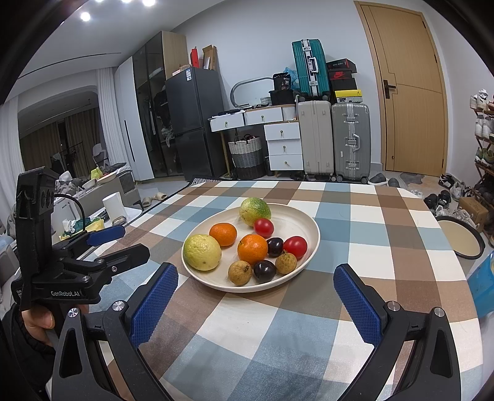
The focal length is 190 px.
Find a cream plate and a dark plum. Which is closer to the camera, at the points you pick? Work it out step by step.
Cream plate: at (290, 221), depth ≈ 31.3 cm
Dark plum: at (265, 270), depth ≈ 20.5 cm
Depths: 20.5 < 31.3
Closer to the camera: dark plum
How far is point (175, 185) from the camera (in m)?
2.42
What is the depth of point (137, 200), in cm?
165.2
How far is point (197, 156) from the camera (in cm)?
215.5
